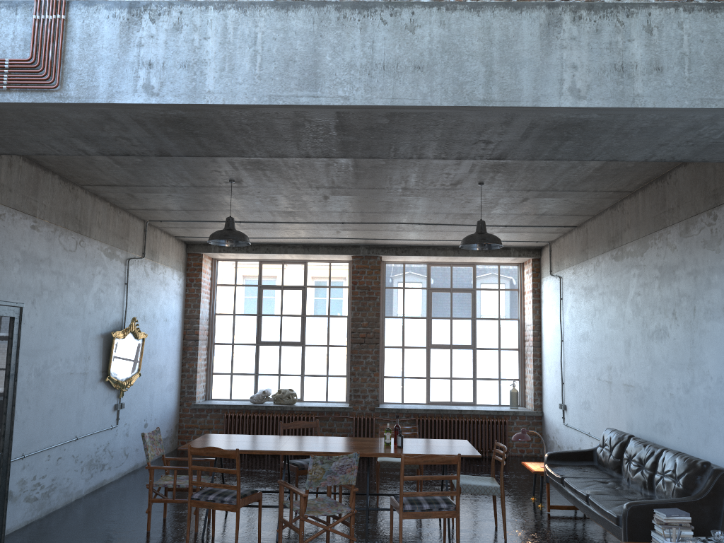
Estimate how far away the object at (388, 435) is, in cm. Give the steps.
Endpoints: (388, 422), (388, 445)
True span ≈ 25.1 cm
Span in pixels = 445 − 422 = 23 px
Focal length ≈ 630 px
Depth = focal length × true span ÷ span in pixels = 630 × 25.1 ÷ 23 = 687.5 cm
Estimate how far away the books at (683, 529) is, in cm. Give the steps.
Endpoints: (654, 530), (693, 532)
True span ≈ 29.6 cm
Span in pixels = √((693 − 654)² + (532 − 530)²) = 39 px
Depth = focal length × true span ÷ span in pixels = 630 × 29.6 ÷ 39 = 478.2 cm
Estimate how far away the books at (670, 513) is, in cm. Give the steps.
Endpoints: (654, 513), (689, 513)
True span ≈ 27.1 cm
Span in pixels = 689 − 654 = 35 px
Depth = focal length × true span ÷ span in pixels = 630 × 27.1 ÷ 35 = 487.8 cm
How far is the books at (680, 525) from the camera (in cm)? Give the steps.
Endpoints: (652, 522), (694, 528)
True span ≈ 32.4 cm
Span in pixels = √((694 − 652)² + (528 − 522)²) = 42 px
Depth = focal length × true span ÷ span in pixels = 630 × 32.4 ÷ 42 = 486.0 cm
